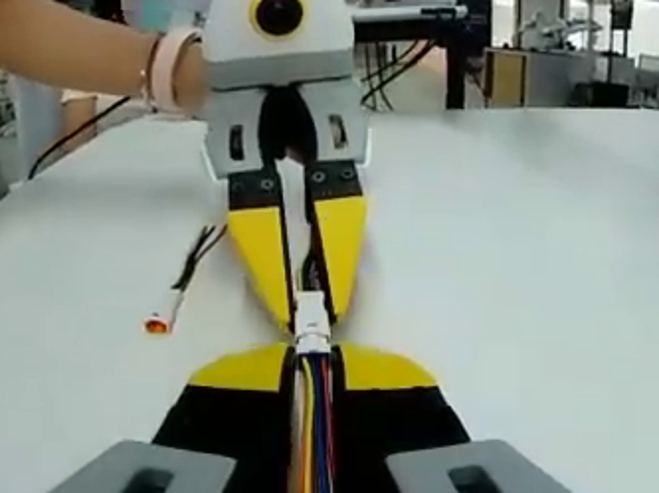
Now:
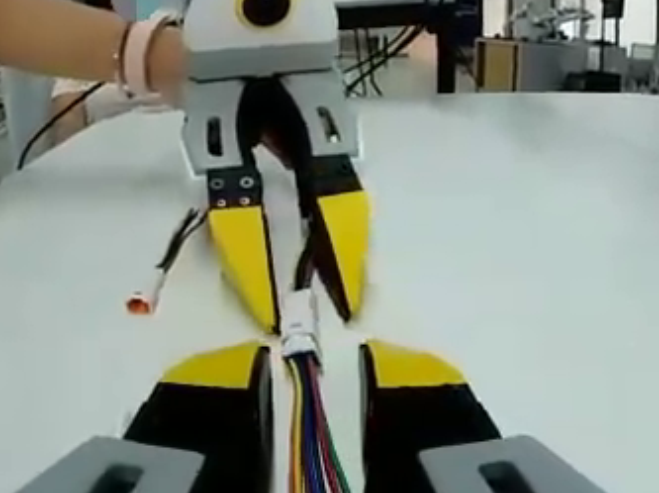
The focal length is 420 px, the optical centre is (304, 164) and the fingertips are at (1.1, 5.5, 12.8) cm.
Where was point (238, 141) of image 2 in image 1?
[259, 147]
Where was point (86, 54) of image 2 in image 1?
[113, 70]
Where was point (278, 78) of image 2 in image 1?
[294, 87]
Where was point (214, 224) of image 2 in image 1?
[233, 227]
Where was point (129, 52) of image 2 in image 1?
[157, 69]
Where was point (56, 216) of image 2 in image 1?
[72, 227]
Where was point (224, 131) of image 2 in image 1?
[246, 138]
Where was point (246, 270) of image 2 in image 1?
[263, 271]
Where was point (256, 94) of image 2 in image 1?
[276, 103]
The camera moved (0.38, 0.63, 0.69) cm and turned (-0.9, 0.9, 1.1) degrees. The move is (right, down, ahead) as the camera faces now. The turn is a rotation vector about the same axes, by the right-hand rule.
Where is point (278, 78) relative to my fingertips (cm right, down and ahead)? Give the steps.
In image 1: (294, 87)
Lens distortion: too large to triangulate
Depth by eye ≈ 21.8 cm
Right of the camera = (x - centre x) × depth / focal length = (278 - 304) × 21.8 / 420 = -1.3 cm
Down from the camera = (y - centre y) × depth / focal length = (78 - 164) × 21.8 / 420 = -4.5 cm
Offset = (right, down, depth) - fingertips = (-1.3, -4.5, 21.8) - (1.1, 5.5, 12.8) = (-2.4, -10.0, 9.0) cm
Between the fingers? no
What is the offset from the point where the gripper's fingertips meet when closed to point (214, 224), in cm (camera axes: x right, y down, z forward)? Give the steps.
In image 1: (233, 227)
Lens distortion: small
With the camera's turn undone = (233, 227) rotated by (0.9, -0.9, -1.1) degrees = (228, 222)
Shift in x = 228 - 214 = 14 px
Pixels from centre = 228 - 304 = -76 px
Depth = (focal length × move right - pixels from centre × move ahead) / shift = (420 × 0.38 - (-76) × 0.69) / 14 = (159.6 - (-52.44)) / 14 = 212.04 / 14 = 15.1 cm
Right of the camera = (x - centre x) × depth / focal length = (214 - 304) × 15.1 / 420 = -3.2 cm
Down from the camera = (y - centre y) × depth / focal length = (224 - 164) × 15.1 / 420 = 2.2 cm
Offset = (right, down, depth) - fingertips = (-3.2, 2.2, 15.1) - (1.1, 5.5, 12.8) = (-4.3, -3.3, 2.3) cm
Between the fingers? no
